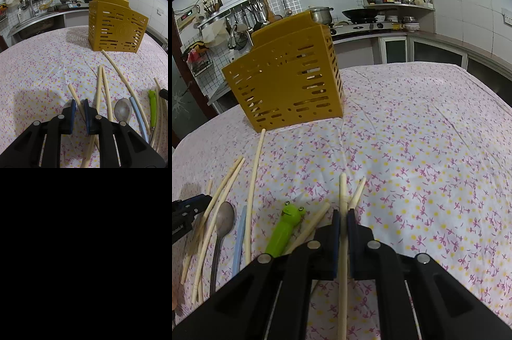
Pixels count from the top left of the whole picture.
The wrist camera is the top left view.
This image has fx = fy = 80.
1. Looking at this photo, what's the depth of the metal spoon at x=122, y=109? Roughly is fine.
11 centimetres
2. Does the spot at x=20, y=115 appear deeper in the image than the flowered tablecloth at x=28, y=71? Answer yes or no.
no
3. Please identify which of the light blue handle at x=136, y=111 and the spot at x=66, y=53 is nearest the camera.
the light blue handle at x=136, y=111
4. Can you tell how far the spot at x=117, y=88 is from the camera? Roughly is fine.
14 centimetres
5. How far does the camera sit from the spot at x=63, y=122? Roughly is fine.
7 centimetres
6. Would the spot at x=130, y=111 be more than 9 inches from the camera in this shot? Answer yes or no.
no
